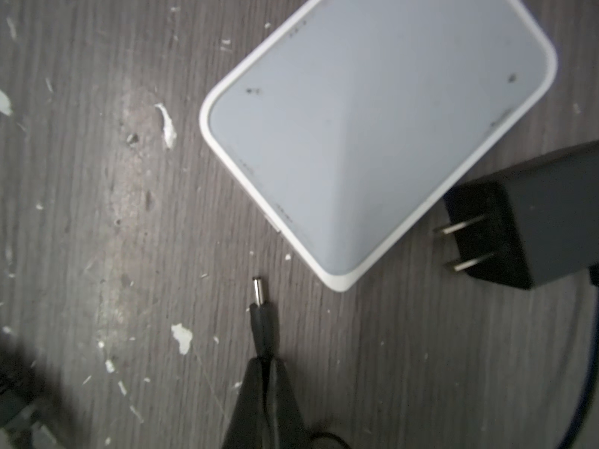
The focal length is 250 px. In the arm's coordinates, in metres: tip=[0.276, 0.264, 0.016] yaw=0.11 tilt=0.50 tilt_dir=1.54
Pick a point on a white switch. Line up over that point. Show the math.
White switch: pixel (374, 124)
Going straight down, the gripper lands at: (267, 364)
Gap right in the image ~ 0.032 m
Gap up in the image ~ 0.080 m
Image right, in the arm's axes = (cos(yaw), sin(yaw)) = (cos(0.11), sin(0.11)) = (0.994, 0.110)
Image up, in the arm's axes = (-sin(yaw), cos(yaw)) = (-0.110, 0.994)
Move = gap right * image right + gap up * image up = 0.032 * (0.994, 0.110) + 0.080 * (-0.110, 0.994) = (0.023, 0.083) m
New position = tip + move = (0.276, 0.264) + (0.023, 0.083) = (0.299, 0.347) m
Distance to move = sqrt(0.023**2 + 0.083**2) = 0.086 m
Lined up before the move (within 0.02 m)? 0.086 >= 0.02, so no
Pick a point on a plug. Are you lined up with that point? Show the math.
Plug: pixel (258, 289)
Going straight down, the gripper lands at: (267, 364)
Gap right in the image ~ -0.004 m
Gap up in the image ~ 0.028 m
Image right, in the arm's axes = (cos(yaw), sin(yaw)) = (cos(0.11), sin(0.11)) = (0.994, 0.110)
Image up, in the arm's axes = (-sin(yaw), cos(yaw)) = (-0.110, 0.994)
Move = gap right * image right + gap up * image up = -0.004 * (0.994, 0.110) + 0.028 * (-0.110, 0.994) = (-0.007, 0.027) m
New position = tip + move = (0.276, 0.264) + (-0.007, 0.027) = (0.269, 0.291) m
Distance to move = sqrt((-0.007)**2 + 0.027**2) = 0.028 m
Lined up (within 0.02 m)? 0.028 >= 0.02, so no
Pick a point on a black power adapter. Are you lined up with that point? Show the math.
Black power adapter: pixel (549, 210)
Going straight down, the gripper lands at: (267, 364)
Gap right in the image ~ 0.087 m
Gap up in the image ~ 0.055 m
Image right, in the arm's axes = (cos(yaw), sin(yaw)) = (cos(0.11), sin(0.11)) = (0.994, 0.110)
Image up, in the arm's axes = (-sin(yaw), cos(yaw)) = (-0.110, 0.994)
Move = gap right * image right + gap up * image up = 0.087 * (0.994, 0.110) + 0.055 * (-0.110, 0.994) = (0.080, 0.064) m
New position = tip + move = (0.276, 0.264) + (0.080, 0.064) = (0.356, 0.328) m
Distance to move = sqrt(0.080**2 + 0.064**2) = 0.102 m
Lined up (within 0.02 m)? 0.102 >= 0.02, so no
